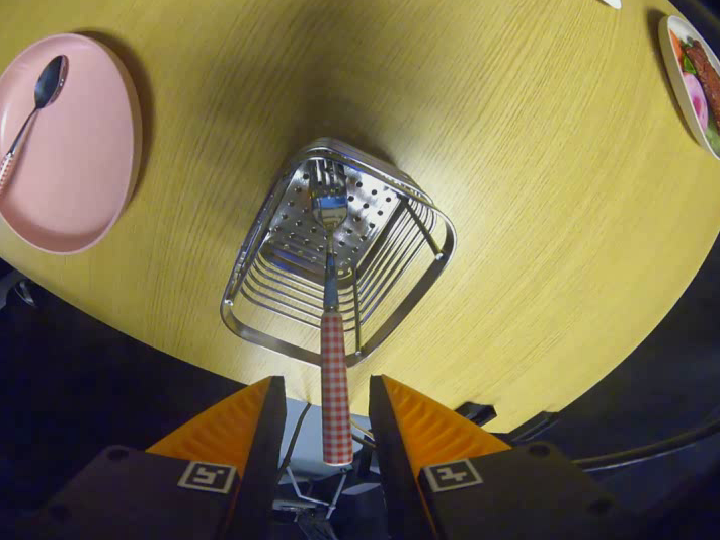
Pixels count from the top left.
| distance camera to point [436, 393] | 13.1 inches |
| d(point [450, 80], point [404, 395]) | 8.2 inches |
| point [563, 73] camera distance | 6.6 inches |
